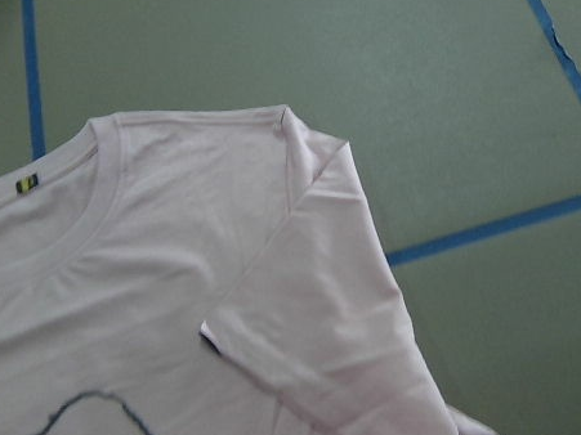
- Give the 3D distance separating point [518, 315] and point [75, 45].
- Roughly 0.401 meters.
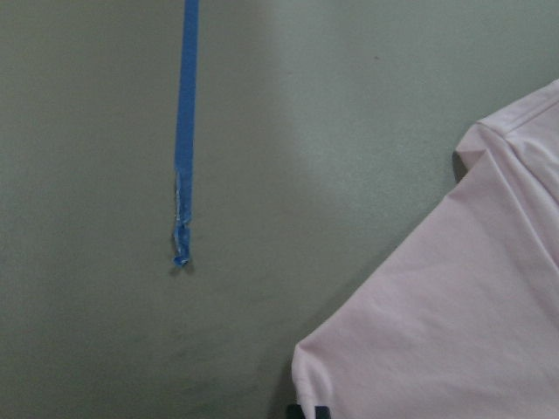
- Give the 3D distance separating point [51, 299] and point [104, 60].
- Roughly 0.154 meters.
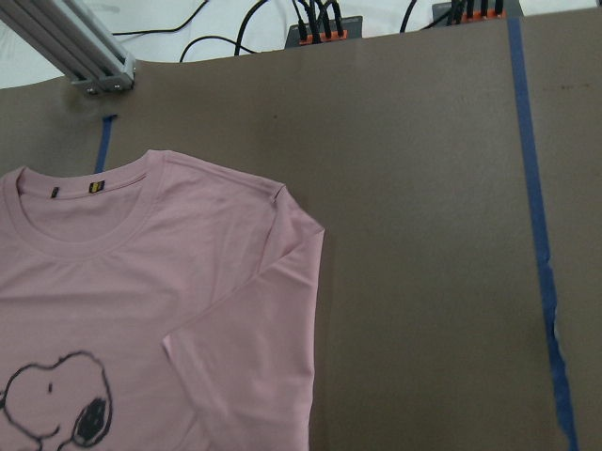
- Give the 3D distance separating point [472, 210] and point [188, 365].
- Roughly 0.260 meters.
